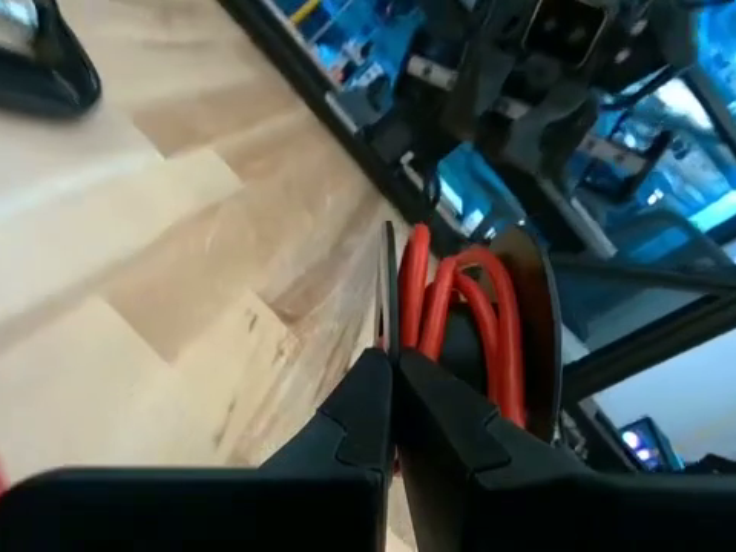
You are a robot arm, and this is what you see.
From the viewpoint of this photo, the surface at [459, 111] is 334 mm away.
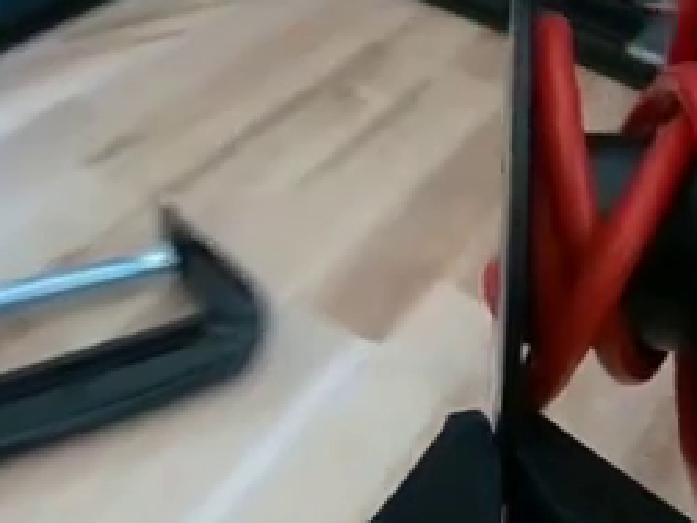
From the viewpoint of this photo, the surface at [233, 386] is 348 mm away.
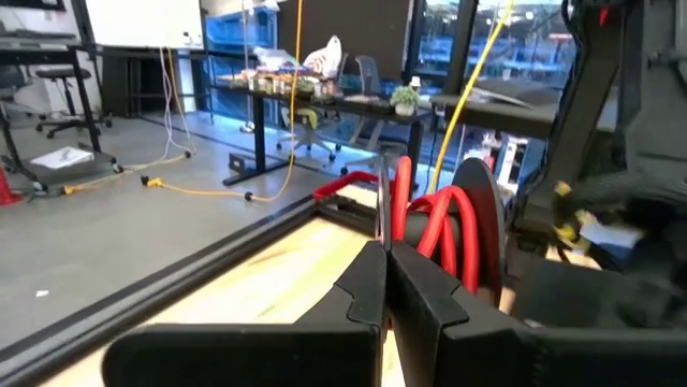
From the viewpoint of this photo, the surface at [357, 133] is 3067 mm away.
